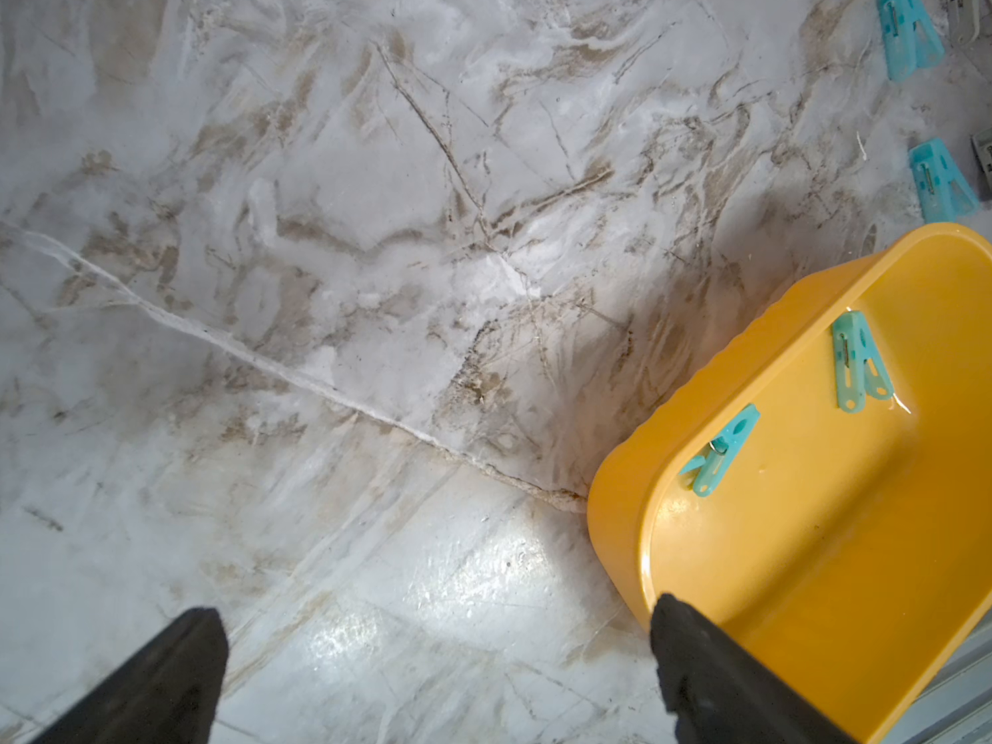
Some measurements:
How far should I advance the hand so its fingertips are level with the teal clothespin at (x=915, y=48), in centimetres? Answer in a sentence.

Measured along the approach axis, the fingertips are short of the teal clothespin at (x=915, y=48) by 27.8 centimetres.

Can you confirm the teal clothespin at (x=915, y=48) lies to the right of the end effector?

Yes.

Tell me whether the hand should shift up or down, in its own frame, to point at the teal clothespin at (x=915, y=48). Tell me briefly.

The gripper should go up.

